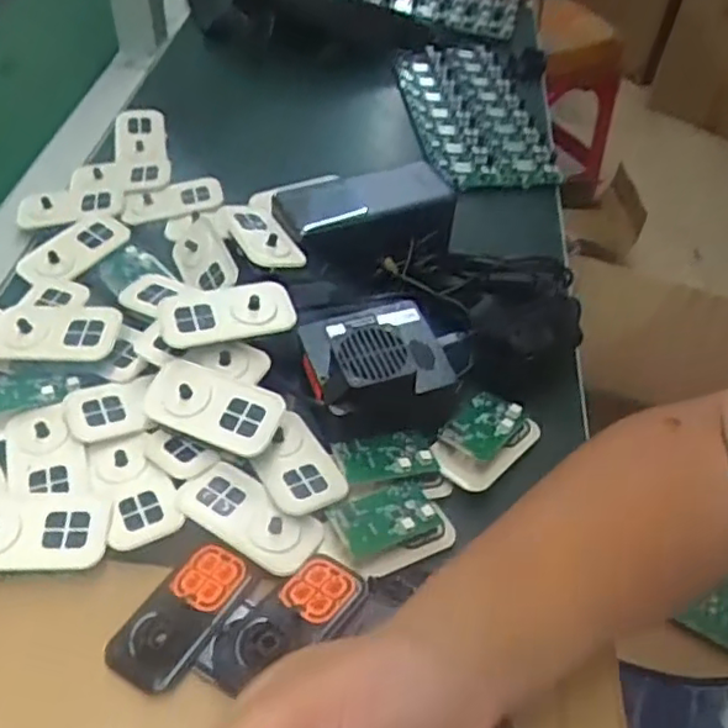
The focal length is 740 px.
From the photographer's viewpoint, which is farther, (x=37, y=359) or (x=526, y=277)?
(x=526, y=277)

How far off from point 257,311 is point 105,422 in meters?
0.106

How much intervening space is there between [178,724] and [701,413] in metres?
0.298

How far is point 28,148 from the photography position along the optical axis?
0.972 meters

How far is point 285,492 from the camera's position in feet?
1.275

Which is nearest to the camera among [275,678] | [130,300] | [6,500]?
[275,678]

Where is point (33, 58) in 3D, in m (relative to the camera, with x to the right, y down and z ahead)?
(-0.383, -0.355, 0.859)

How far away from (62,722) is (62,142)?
810mm

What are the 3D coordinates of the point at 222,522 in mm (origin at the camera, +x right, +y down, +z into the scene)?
(-72, 81, 377)

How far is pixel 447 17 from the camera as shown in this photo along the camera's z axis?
0.817 metres

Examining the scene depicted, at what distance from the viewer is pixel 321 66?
79.6 centimetres

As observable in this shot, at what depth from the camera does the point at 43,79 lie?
34.41 inches

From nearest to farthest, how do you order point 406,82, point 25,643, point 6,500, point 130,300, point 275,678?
point 275,678, point 25,643, point 6,500, point 130,300, point 406,82

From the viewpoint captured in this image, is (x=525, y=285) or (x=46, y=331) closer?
(x=46, y=331)

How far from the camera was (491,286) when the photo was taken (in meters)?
0.517

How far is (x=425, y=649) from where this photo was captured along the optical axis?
239 mm

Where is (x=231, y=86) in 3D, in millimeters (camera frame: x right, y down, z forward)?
(-147, -306, 818)

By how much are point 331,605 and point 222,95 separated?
0.647 meters

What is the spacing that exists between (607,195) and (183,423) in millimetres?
1447

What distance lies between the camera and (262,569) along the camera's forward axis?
36.5cm

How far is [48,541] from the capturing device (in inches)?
14.23

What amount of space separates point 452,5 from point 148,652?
758 mm

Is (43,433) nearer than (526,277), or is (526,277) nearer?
(43,433)
